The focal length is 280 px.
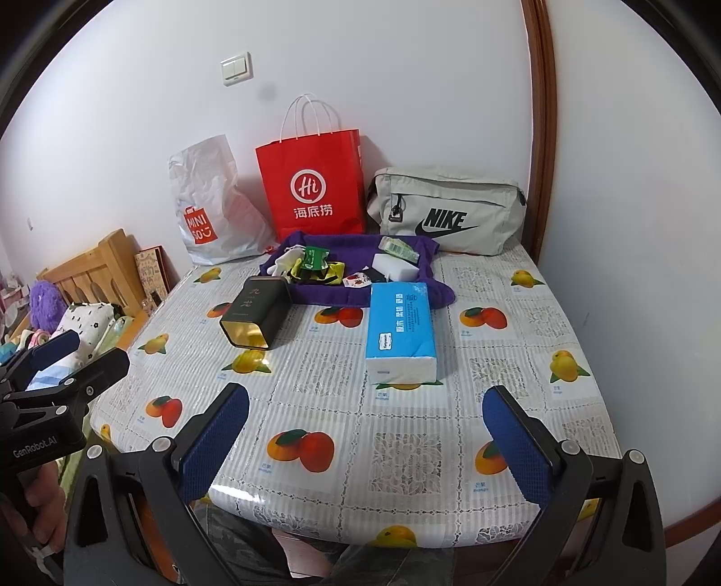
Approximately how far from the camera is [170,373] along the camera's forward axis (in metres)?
0.389

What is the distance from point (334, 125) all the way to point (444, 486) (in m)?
0.764

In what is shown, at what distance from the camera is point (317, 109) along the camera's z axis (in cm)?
57.1

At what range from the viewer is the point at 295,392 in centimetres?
35.8

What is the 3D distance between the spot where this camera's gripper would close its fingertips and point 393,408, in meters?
0.222

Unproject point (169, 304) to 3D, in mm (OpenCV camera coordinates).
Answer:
(-482, -6, 556)

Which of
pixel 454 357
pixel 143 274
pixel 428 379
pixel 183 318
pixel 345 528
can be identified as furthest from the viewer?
pixel 143 274

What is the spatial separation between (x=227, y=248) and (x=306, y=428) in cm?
50.6

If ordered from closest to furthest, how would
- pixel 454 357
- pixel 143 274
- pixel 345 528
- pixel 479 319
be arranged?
pixel 345 528 < pixel 454 357 < pixel 479 319 < pixel 143 274

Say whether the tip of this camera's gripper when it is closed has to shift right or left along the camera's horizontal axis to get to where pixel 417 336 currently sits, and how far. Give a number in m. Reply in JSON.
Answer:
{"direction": "right", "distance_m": 0.063}

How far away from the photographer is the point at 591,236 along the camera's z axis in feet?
1.508

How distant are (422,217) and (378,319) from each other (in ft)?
1.017

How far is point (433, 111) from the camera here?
0.561 m

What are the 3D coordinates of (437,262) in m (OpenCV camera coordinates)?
(0.152, -0.094, 0.580)

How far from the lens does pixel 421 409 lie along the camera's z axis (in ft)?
1.063

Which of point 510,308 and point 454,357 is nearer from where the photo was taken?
point 454,357

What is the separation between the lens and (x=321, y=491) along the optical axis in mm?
251

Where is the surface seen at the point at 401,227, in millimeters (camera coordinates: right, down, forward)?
(79, -179, 608)

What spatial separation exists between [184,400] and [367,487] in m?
0.305

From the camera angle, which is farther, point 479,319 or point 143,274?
point 143,274

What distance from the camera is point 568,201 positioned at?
20.90 inches

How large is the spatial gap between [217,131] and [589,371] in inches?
39.93

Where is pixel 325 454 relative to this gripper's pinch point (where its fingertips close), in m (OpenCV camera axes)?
(-0.049, 0.135, 0.159)

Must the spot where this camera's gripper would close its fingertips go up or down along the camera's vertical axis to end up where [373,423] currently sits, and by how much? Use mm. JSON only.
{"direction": "down", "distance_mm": 106}

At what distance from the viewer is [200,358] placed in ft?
1.373

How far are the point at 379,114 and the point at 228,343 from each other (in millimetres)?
627

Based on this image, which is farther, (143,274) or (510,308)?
(143,274)
